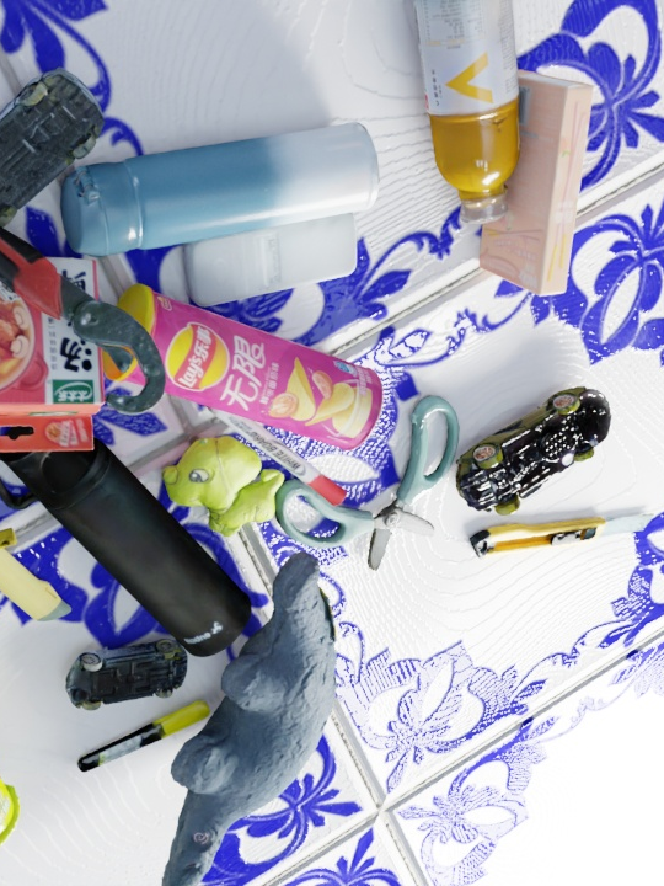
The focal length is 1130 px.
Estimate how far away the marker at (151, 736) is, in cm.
99.1
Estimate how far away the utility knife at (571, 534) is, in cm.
108.7
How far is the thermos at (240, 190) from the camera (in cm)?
78.6
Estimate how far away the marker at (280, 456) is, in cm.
90.7
